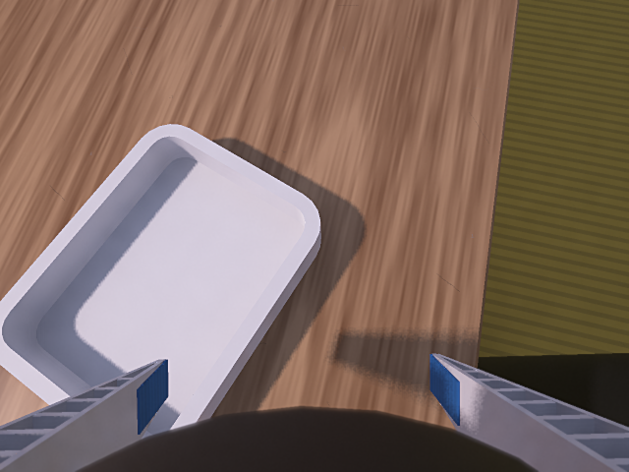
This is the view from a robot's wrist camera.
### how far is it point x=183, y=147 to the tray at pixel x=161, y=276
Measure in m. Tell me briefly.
Taking depth into account, point x=183, y=147 and the tray at pixel x=161, y=276 are 0.072 m apart.

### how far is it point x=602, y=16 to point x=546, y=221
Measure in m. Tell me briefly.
Taking depth into account, point x=602, y=16 and point x=546, y=221 are 0.611 m apart.

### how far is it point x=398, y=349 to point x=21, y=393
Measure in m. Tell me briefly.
Taking depth into account, point x=398, y=349 and point x=21, y=393 are 0.190 m apart.

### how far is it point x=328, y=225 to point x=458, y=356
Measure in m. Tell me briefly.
Taking depth into account, point x=328, y=225 and point x=458, y=356 are 0.094 m apart.

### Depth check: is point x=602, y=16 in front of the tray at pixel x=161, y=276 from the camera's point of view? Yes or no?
no

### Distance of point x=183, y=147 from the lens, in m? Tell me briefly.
The depth of point x=183, y=147 is 0.217 m.

